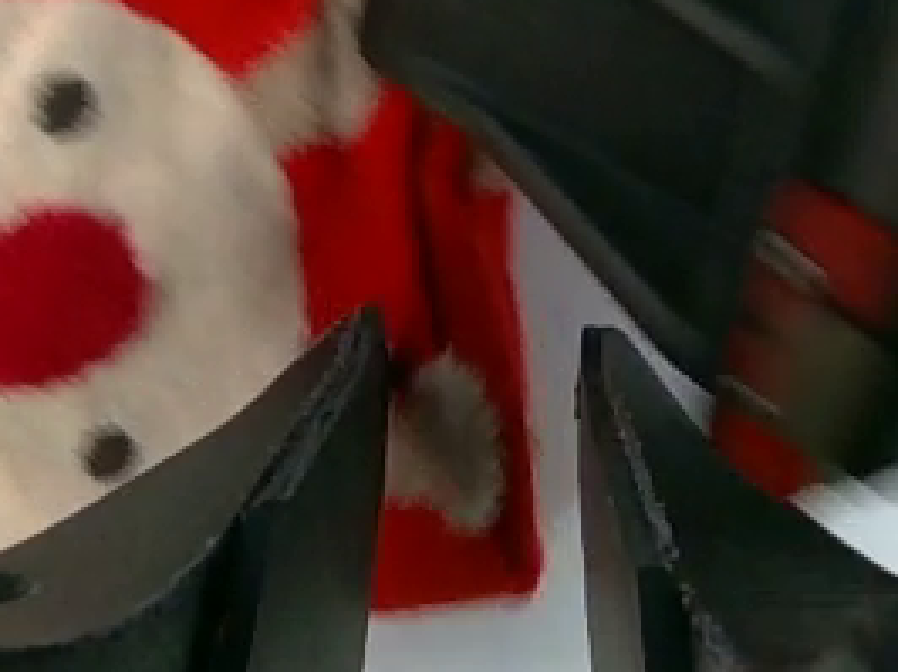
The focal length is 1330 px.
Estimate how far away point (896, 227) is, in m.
0.072
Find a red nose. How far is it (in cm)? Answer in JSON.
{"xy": [48, 295], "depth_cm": 15.9}
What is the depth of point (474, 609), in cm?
18.3
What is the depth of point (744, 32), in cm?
10.9
